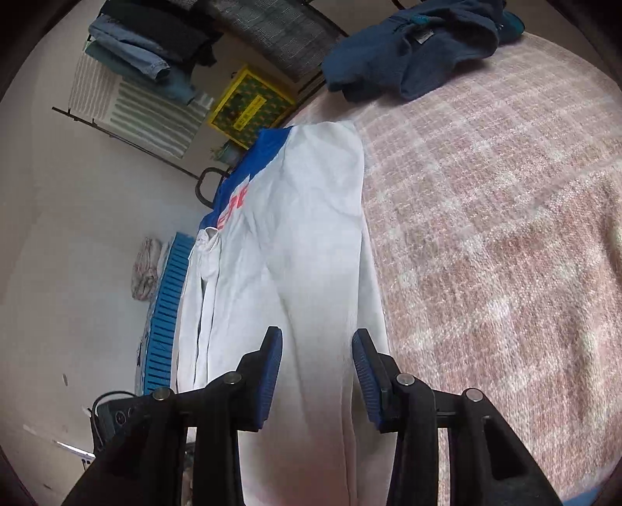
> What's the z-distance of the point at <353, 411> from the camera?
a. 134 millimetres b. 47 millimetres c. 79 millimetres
a.
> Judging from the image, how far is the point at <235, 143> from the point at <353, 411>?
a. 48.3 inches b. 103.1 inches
a.
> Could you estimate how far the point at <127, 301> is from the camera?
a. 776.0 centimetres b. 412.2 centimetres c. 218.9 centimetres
c.
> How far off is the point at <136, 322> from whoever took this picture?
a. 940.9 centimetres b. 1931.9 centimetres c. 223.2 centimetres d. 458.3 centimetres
c.
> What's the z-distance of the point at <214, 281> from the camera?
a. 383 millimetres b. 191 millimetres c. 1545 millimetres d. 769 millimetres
a.
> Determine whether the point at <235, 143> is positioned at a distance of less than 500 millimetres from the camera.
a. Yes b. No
b.
